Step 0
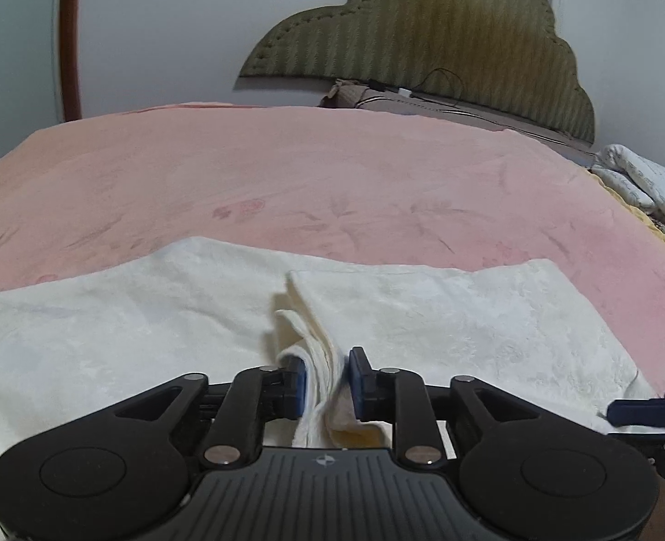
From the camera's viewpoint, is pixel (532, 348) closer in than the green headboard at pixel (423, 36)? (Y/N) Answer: Y
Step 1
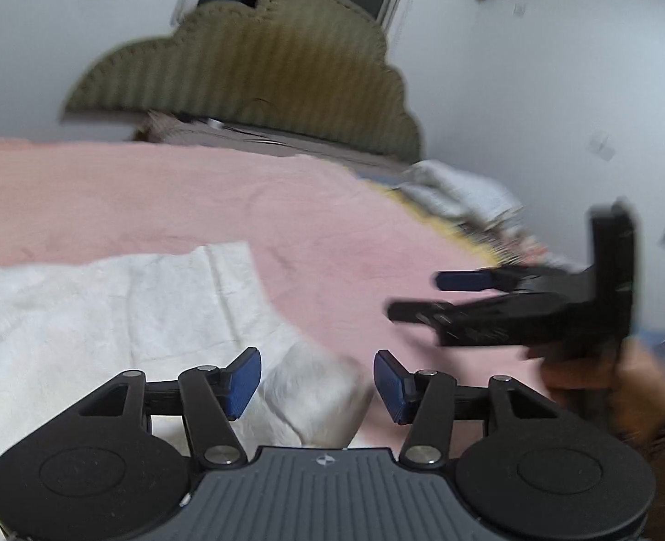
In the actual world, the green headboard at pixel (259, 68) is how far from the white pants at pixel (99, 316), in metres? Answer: 1.455
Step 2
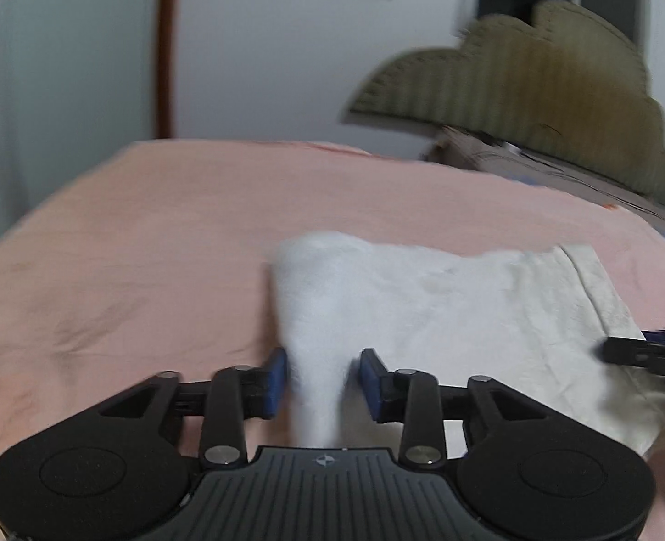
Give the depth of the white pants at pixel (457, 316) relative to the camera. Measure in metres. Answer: 0.199
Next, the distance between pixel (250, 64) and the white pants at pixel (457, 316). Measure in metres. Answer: 1.322
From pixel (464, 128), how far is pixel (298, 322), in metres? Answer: 1.335
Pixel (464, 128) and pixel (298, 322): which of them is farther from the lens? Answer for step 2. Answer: pixel (464, 128)
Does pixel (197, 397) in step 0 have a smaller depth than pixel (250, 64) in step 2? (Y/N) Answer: Y
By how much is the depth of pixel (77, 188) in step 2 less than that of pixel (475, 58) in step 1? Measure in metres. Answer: 1.500
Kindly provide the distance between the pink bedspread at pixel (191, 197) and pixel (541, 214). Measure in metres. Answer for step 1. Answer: 1.890
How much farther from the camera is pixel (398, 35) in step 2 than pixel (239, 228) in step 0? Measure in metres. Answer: 0.802
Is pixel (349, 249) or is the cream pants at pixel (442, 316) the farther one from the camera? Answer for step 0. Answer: pixel (349, 249)
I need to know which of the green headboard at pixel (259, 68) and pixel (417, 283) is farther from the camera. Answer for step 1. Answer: green headboard at pixel (259, 68)
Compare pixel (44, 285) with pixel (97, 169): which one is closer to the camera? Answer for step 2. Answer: pixel (44, 285)
